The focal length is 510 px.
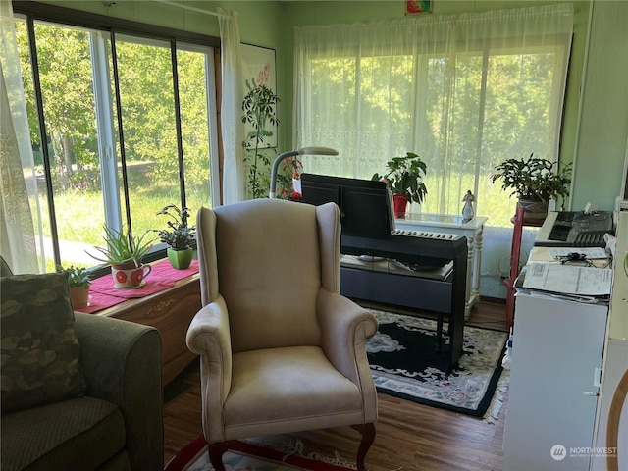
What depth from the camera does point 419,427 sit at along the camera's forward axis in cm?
235

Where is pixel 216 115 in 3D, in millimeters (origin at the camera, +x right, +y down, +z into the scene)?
(-752, -925, 3889)

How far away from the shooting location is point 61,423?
1.57 metres

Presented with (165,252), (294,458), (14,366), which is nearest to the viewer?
(14,366)

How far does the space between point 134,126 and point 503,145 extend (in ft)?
8.54

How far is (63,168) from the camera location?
8.96 feet

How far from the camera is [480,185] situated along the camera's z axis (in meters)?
3.90

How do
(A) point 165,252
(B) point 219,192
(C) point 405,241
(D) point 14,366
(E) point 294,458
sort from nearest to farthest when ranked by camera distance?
(D) point 14,366 → (E) point 294,458 → (C) point 405,241 → (A) point 165,252 → (B) point 219,192

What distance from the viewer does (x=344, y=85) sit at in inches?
167

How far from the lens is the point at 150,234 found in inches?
133

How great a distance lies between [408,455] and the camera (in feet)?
7.06

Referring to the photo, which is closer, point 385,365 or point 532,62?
point 385,365

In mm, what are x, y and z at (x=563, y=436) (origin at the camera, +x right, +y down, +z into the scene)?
(888, 713, 1796)

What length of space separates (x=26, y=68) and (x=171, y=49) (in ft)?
3.59

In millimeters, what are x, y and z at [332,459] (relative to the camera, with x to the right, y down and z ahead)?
(76, 939, 2115)

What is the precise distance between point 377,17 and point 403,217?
1698 millimetres

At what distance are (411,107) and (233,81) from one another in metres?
1.41

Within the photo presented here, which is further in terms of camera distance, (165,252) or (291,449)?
(165,252)

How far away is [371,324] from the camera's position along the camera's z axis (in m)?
1.98

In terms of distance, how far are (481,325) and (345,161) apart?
1.76 meters

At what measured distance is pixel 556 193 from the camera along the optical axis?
3588 millimetres

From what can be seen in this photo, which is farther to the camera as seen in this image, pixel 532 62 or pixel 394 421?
pixel 532 62

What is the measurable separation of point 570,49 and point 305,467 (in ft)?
10.6
